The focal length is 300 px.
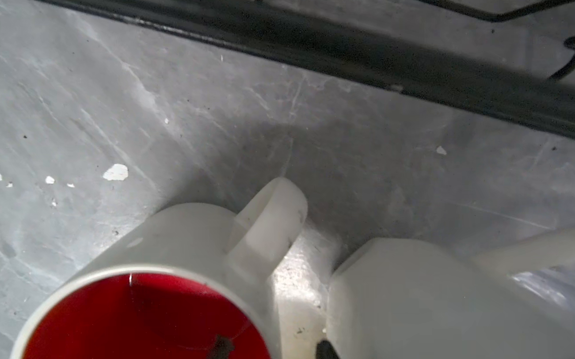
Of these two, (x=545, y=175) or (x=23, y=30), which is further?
(x=545, y=175)

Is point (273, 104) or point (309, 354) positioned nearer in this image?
point (273, 104)

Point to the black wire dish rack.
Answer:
(330,50)

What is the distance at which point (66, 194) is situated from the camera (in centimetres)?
15.4

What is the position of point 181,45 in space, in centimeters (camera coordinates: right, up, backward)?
(-5.4, 6.3, -14.8)

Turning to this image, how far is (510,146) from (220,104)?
6.24 inches

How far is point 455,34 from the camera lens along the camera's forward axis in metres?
0.16

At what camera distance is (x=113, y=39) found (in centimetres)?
14.5

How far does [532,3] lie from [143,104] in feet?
0.67

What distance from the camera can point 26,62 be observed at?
14.3cm

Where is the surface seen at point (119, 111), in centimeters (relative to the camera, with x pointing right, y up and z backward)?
(-8.7, 3.3, -15.0)

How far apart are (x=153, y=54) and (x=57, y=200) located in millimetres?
91

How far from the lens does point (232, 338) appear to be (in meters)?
0.16

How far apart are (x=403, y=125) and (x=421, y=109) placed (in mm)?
12

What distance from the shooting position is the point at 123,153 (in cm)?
15.3

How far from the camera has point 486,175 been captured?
173mm

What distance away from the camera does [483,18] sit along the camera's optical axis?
159mm
